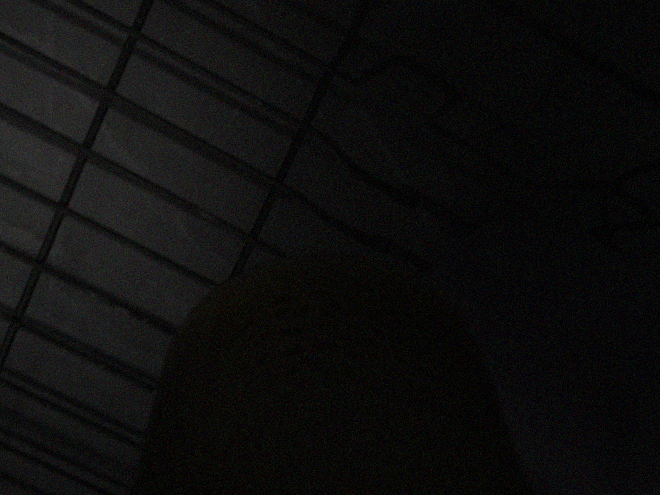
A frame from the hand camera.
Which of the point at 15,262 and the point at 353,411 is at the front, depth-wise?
point at 353,411
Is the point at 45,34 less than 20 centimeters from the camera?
No
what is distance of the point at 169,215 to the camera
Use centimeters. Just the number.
25.7
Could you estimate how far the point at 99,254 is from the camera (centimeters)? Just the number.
25.6
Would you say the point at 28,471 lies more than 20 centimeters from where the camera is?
Yes
